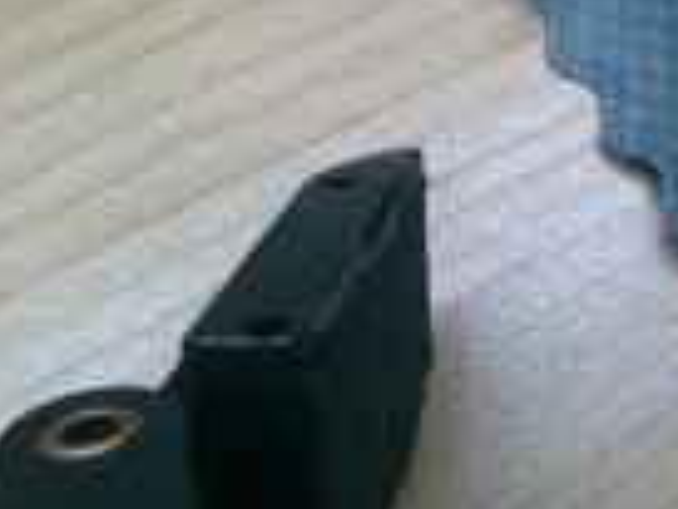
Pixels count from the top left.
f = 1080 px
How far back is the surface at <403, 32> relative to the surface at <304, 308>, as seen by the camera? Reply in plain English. The front-to-back separation from the surface at <304, 308> back to the surface at <403, 32> is 5.8 centimeters.
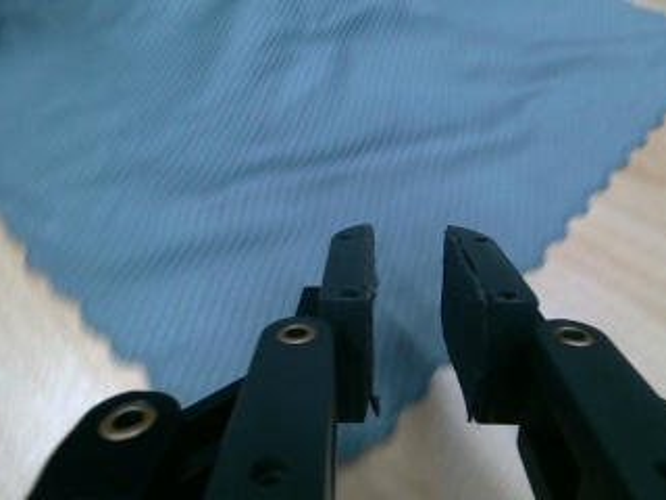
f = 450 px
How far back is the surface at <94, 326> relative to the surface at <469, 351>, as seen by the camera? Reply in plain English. The front-to-back separation from the surface at <469, 351> back to the surface at <94, 326> is 5.1 centimeters.
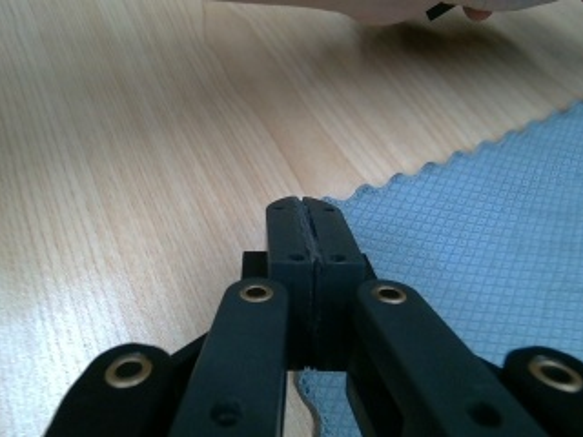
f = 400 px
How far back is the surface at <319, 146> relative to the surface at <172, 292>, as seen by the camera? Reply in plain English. The front-to-back separation from the surface at <172, 292> back to the surface at <319, 146> is 3.5 centimeters.
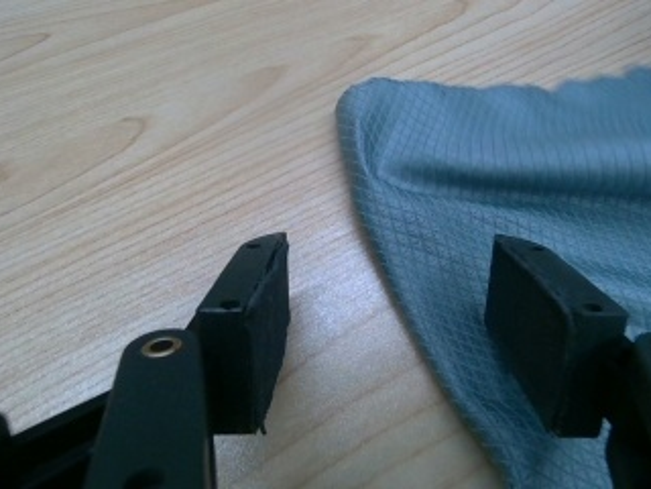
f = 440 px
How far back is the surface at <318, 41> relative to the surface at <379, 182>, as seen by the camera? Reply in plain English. The front-to-back separation from the surface at <379, 182> back to the surface at <318, 41> is 5.6 centimeters.
